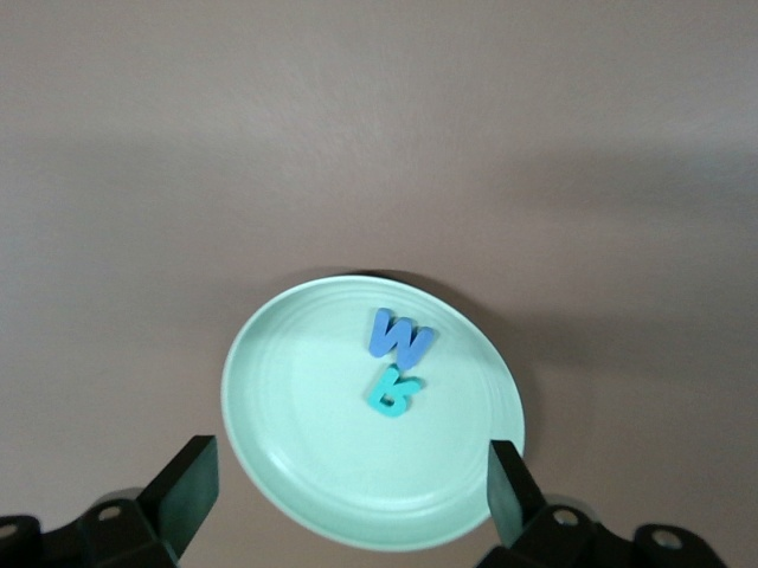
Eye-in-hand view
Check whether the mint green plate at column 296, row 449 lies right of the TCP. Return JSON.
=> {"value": false}
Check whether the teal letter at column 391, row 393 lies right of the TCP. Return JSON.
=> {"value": true}
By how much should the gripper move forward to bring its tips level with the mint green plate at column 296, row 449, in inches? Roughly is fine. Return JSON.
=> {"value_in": 6}
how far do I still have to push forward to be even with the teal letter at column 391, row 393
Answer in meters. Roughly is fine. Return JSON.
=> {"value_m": 0.14}
